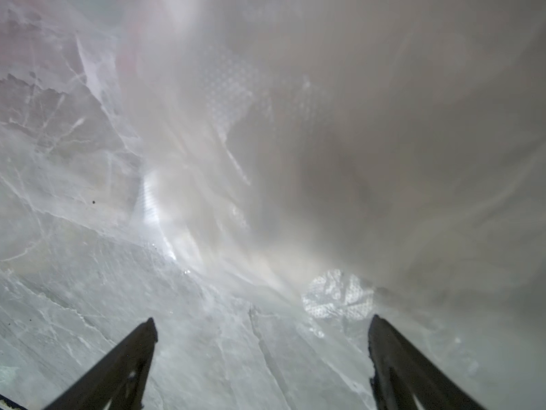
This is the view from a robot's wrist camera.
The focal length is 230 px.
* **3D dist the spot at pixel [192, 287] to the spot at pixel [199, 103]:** 10 centimeters
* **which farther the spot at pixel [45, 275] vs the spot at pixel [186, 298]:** the spot at pixel [45, 275]
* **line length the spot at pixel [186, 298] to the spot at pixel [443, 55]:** 17 centimeters
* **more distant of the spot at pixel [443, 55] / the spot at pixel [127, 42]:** the spot at pixel [127, 42]
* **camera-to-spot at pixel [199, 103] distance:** 11 centimeters
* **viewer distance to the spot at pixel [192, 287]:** 14 centimeters
